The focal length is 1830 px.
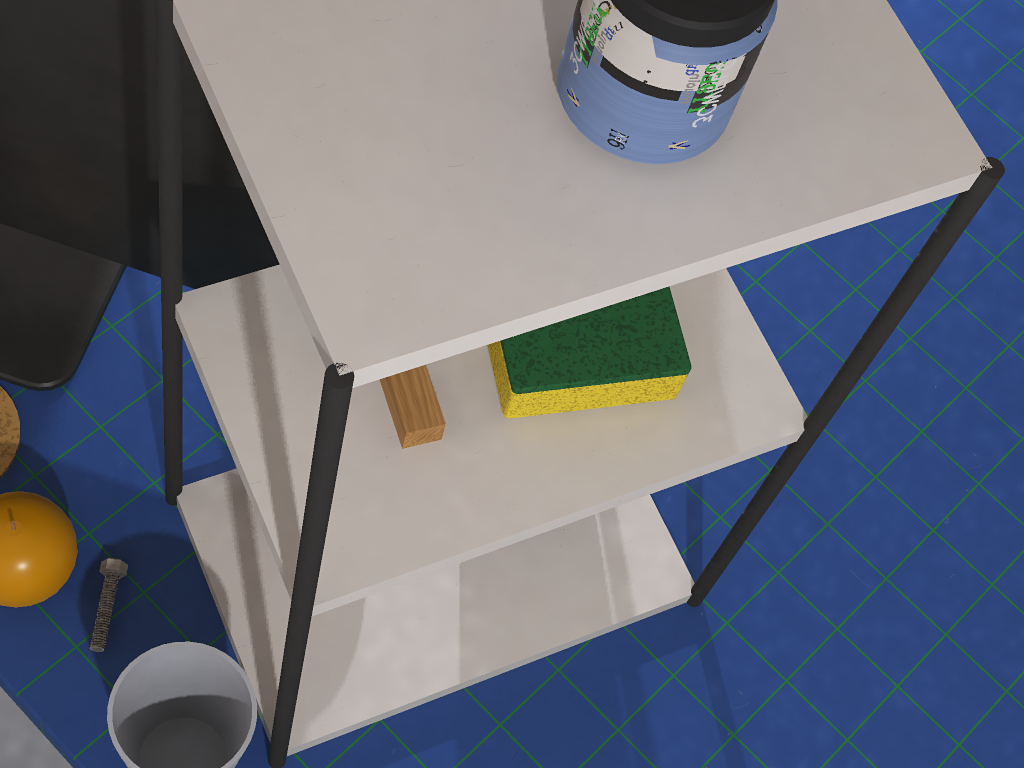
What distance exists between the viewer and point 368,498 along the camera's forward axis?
98.8 centimetres

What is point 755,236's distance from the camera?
78.2 cm

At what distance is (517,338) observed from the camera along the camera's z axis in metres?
1.006

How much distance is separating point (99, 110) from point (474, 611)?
0.418 meters

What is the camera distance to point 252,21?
79.2 centimetres

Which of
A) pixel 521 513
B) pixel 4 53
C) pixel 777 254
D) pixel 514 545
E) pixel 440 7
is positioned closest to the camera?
pixel 440 7

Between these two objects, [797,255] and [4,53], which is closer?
[4,53]

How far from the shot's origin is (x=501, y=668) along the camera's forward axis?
1239 millimetres

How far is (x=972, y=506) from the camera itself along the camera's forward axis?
1.371 m

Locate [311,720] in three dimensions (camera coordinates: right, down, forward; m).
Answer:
(-0.132, 0.221, 1.200)

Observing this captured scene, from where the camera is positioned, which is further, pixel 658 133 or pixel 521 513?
pixel 521 513

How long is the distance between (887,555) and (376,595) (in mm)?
380

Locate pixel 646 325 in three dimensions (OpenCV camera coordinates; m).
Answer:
(0.075, -0.033, 1.023)

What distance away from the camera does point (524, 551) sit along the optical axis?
50.37 inches

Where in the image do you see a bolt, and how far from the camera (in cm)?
(106, 600), 121.9 cm

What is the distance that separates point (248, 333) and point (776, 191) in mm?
352

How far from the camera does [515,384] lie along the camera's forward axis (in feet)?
3.256

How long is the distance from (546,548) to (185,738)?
27.9 cm
